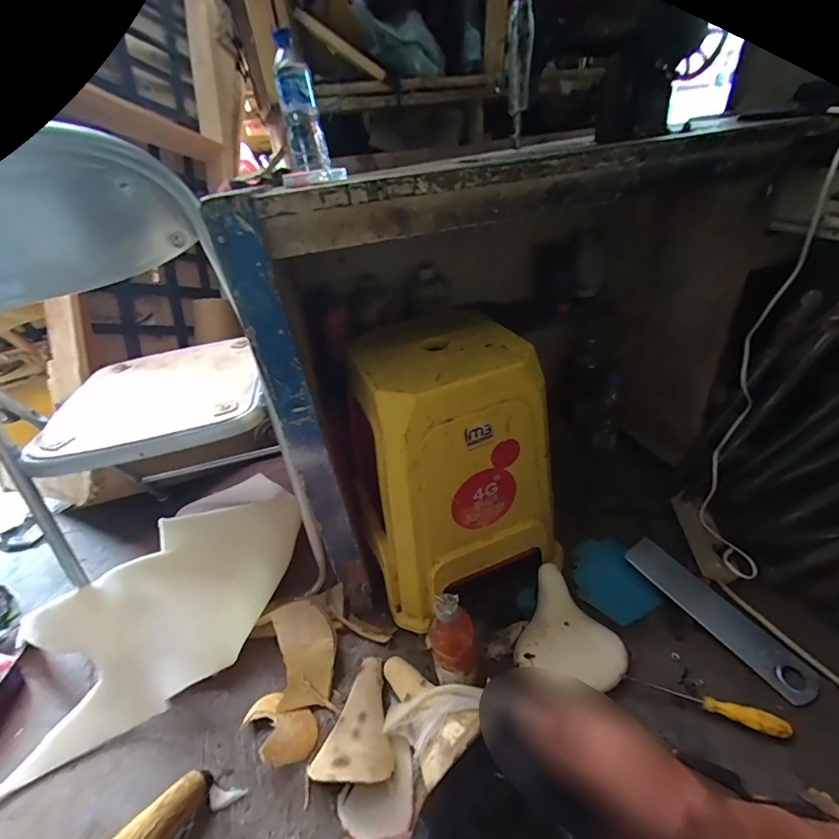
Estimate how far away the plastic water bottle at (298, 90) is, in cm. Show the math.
Opposite edges: (282, 26), (311, 171)
Actual size: about 26.3 cm
Apparent size = sqrt((311 - 282)^2 + (171 - 26)^2) = 148 px
Focal length: about 410 px
Distance = focal length * actual size / apparent size = 410 * 26.3 / 148 = 72.9 cm
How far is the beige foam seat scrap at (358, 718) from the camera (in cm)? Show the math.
Opposite edges: (381, 658), (316, 782)
Actual size: about 21.6 cm
Apparent size = sqrt((381 - 316)^2 + (782 - 658)^2) = 140 px
Distance = focal length * actual size / apparent size = 410 * 21.6 / 140 = 63.3 cm
